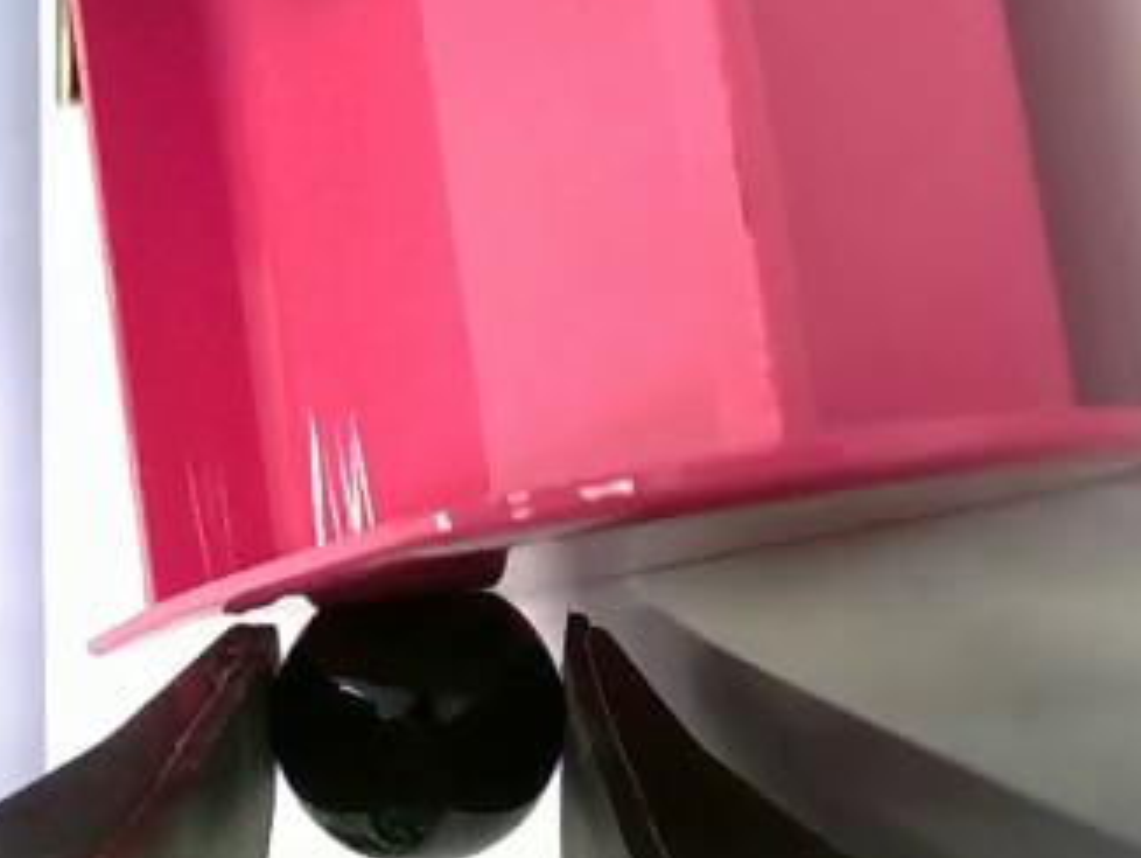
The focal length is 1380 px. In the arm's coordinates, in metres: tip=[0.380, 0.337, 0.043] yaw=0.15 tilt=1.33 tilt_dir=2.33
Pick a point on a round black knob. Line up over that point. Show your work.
Round black knob: at (414, 702)
Spot straight below the gripper: (623, 658)
Offset right in the picture ≈ 0.019 m, after correcting for the viewing angle (in raw pixels, the point is left of the landing spot)
Offset up in the picture ≈ -0.002 m
Picture right, in the arm's axes = (cos(yaw), sin(yaw)) = (cos(0.15), sin(0.15)) = (0.989, 0.149)
Picture up, in the arm's axes = (-sin(yaw), cos(yaw)) = (-0.149, 0.989)
Move = offset right · picture right + offset up · picture up = 0.019 · (0.989, 0.149) + (-0.002) · (-0.149, 0.989) = (0.019, 0.001) m
Goal = tip + move = (0.380, 0.337) + (0.019, 0.001) = (0.399, 0.338) m
Length of the move = √(0.019² + 0.001²) = 0.019 m
Lined up to begin with (within 0.02 m)? 0.019 < 0.02, so yes
